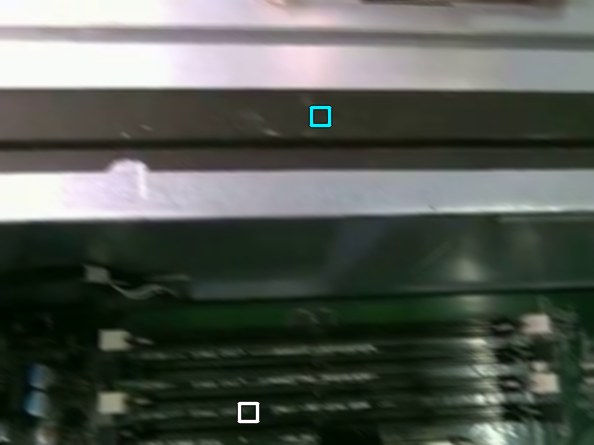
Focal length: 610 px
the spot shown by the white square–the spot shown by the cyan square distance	6.2 in
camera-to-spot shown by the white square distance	8.5 in
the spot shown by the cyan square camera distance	3.3 in
